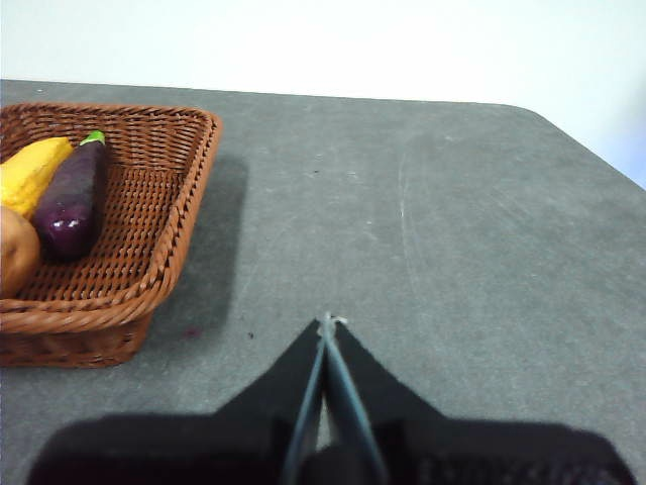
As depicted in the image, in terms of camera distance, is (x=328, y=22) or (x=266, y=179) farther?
(x=328, y=22)

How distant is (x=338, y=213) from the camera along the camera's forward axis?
0.419 meters

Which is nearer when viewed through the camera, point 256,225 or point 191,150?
point 256,225

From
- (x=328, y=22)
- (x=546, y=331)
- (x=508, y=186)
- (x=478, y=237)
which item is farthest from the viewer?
(x=328, y=22)

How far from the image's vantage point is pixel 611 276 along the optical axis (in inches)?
14.63

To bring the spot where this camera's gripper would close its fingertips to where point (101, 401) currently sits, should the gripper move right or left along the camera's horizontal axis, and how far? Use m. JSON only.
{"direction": "left", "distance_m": 0.120}

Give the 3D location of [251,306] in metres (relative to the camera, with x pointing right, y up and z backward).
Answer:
(-0.054, -0.044, -0.307)

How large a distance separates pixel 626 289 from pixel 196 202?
0.332 meters

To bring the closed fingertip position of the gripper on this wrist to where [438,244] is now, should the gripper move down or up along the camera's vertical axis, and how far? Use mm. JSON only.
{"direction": "up", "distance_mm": 23}

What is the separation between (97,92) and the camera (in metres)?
0.641

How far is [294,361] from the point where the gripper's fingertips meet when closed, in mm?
35

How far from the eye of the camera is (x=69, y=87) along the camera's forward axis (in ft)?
2.137

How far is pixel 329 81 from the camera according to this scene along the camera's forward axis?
69.9cm

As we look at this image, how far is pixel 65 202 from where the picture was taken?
0.991 feet

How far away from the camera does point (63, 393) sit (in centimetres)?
24.1

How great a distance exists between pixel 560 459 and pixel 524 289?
319 mm

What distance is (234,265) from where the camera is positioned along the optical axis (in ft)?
1.124

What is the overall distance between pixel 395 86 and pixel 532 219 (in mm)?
361

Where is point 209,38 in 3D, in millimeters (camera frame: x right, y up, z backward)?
(-174, 289, -654)

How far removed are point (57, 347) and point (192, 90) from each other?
0.539 m

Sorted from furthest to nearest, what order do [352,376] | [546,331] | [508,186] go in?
[508,186] > [546,331] > [352,376]

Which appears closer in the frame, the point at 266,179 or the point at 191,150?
the point at 191,150

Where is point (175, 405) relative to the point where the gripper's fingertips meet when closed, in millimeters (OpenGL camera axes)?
(-82, -61, -107)

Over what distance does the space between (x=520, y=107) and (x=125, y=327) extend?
72.3 centimetres

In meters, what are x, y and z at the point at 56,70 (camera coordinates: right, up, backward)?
(-0.401, 0.249, -0.665)

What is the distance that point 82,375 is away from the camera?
25.1cm

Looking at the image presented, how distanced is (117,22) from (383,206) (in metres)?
0.480
